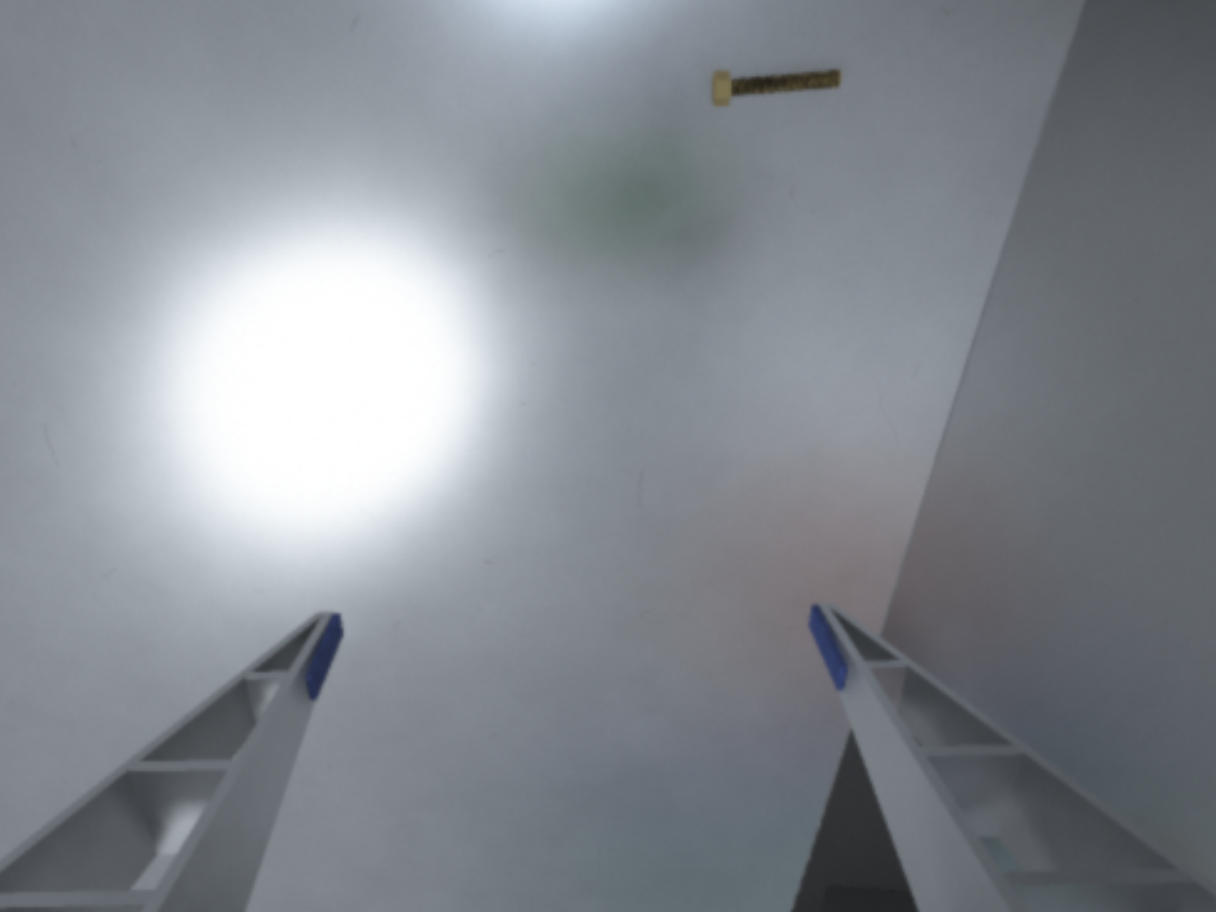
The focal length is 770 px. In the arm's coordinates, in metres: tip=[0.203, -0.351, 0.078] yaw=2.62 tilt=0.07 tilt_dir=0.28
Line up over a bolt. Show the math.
Bolt: at (769, 85)
Going straight down, the gripper lands at: (592, 375)
Offset right in the picture ≈ 0.050 m
Offset up in the picture ≈ 0.088 m
Picture right, in the arm's axes = (cos(yaw), sin(yaw)) = (cos(2.62), sin(2.62)) = (-0.867, 0.498)
Picture up, in the arm's axes = (-sin(yaw), cos(yaw)) = (-0.498, -0.867)
Move = offset right × picture right + offset up × picture up = 0.050 × (-0.867, 0.498) + 0.088 × (-0.498, -0.867) = (-0.087, -0.051) m
Target = tip + move = (0.203, -0.351) + (-0.087, -0.051) = (0.116, -0.402) m
Distance to move = √((-0.087)² + (-0.051)²) = 0.101 m
Already lined up (within 0.02 m)? 0.101 ≥ 0.02, so no
